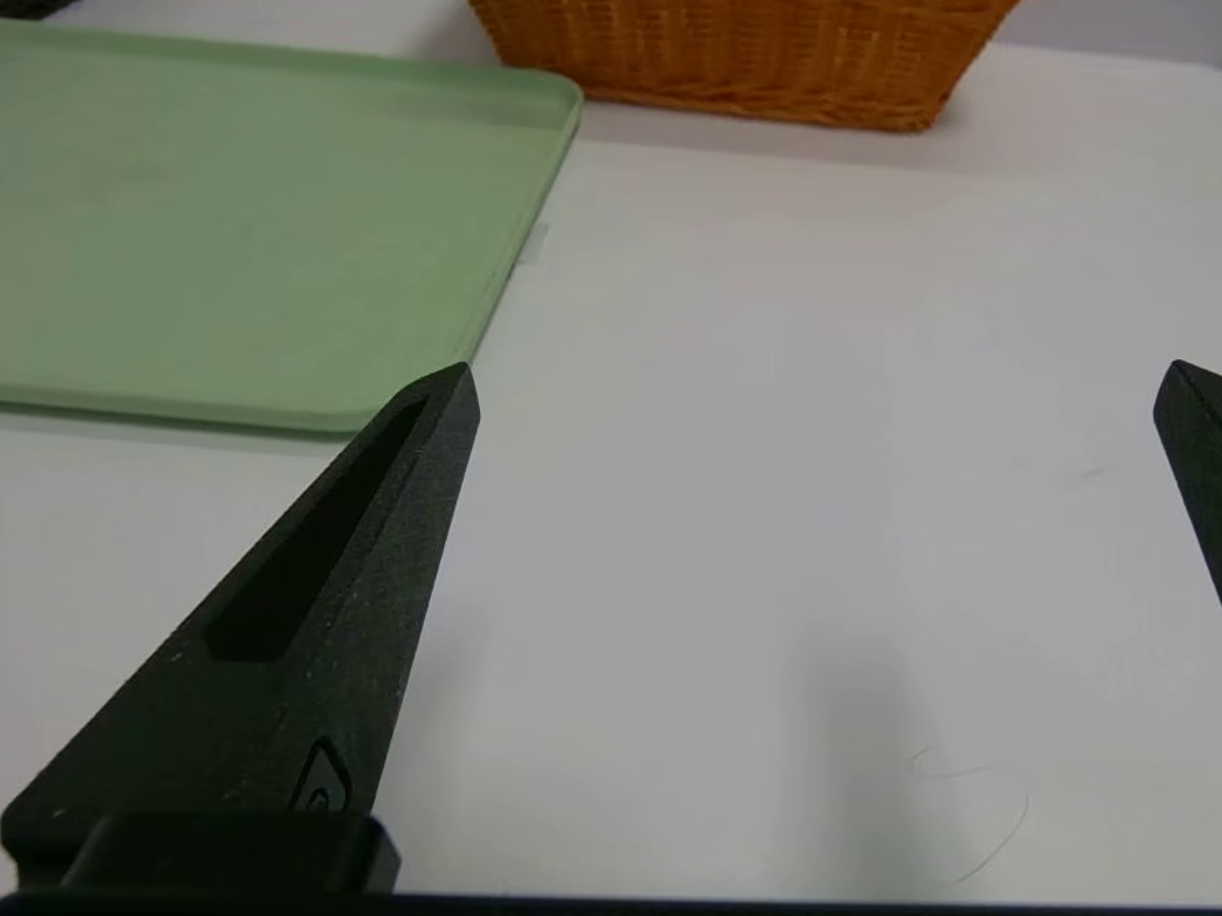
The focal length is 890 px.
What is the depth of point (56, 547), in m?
0.225
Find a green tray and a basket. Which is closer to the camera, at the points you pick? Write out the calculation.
Green tray: pixel (189, 229), depth: about 33.4 cm
Basket: pixel (830, 34), depth: about 41.0 cm
Depths: 33.4 < 41.0
Closer to the camera: green tray
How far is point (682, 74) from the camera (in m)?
0.442
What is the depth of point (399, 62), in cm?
44.5
